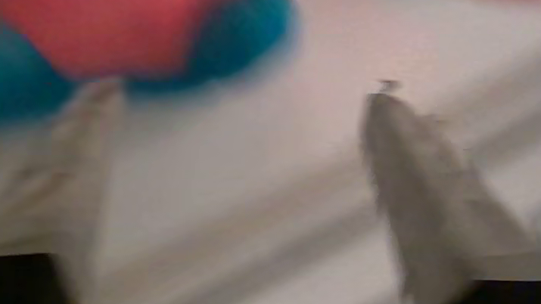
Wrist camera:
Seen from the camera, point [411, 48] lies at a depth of 238 millimetres.
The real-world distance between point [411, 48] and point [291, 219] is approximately 98 millimetres.
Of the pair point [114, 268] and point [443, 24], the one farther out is point [443, 24].
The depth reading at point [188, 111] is 211 millimetres.
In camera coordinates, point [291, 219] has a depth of 224 millimetres.
